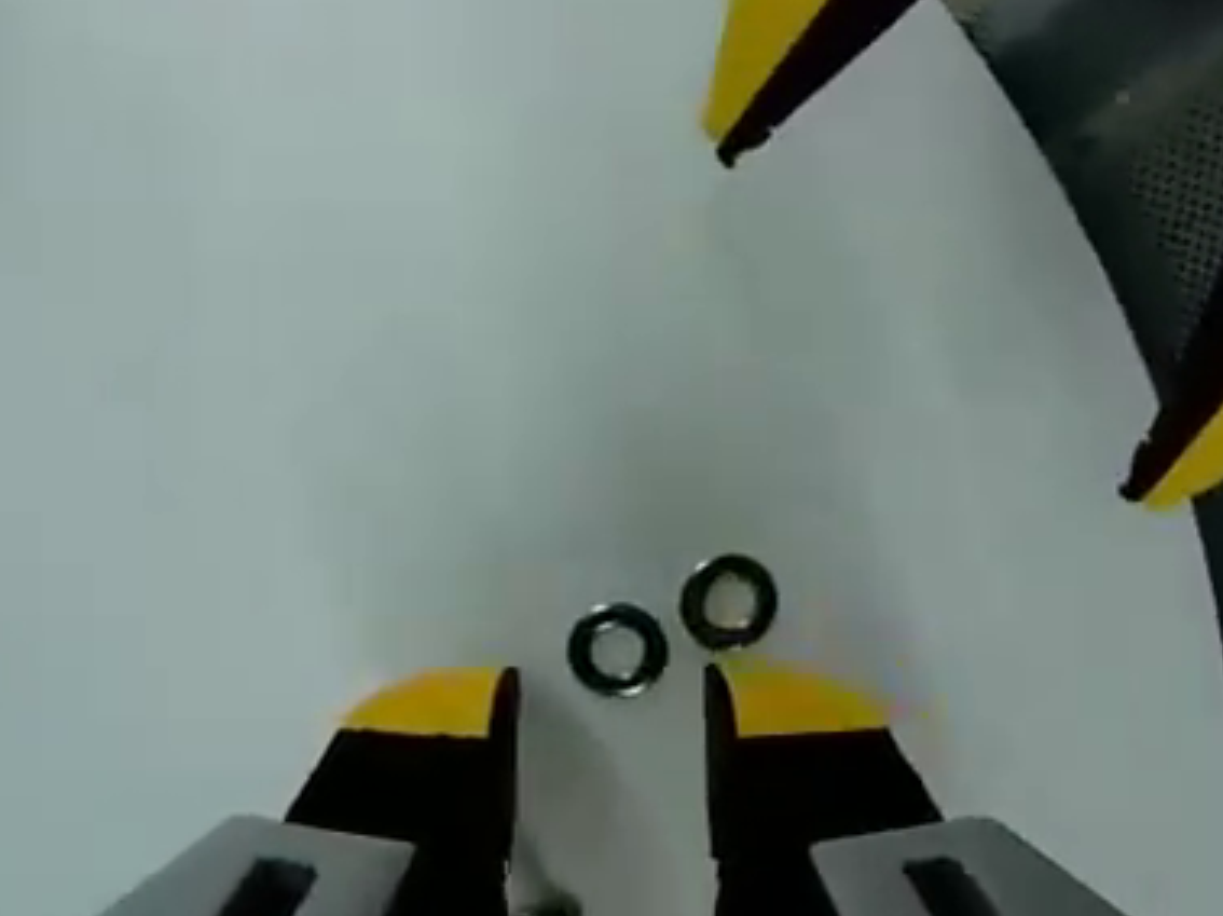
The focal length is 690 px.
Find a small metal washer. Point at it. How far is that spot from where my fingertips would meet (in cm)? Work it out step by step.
Where the fingertips would meet: pixel (586, 633), depth ~ 12.4 cm
Small metal washer: pixel (613, 616), depth ~ 13.0 cm
Forward = object depth - fingertip depth = 13.0 - 12.4 = 0.6 cm
Right of the fingertips ~ 0.5 cm
Down from the fingertips ~ -0.1 cm
Total distance = sqrt(forward**2 + right**2 + down**2) = sqrt(0.6**2 + 0.5**2 + (-0.1)**2) = 0.8 cm
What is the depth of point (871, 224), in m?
0.143
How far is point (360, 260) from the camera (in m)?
0.145
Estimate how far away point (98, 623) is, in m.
0.132
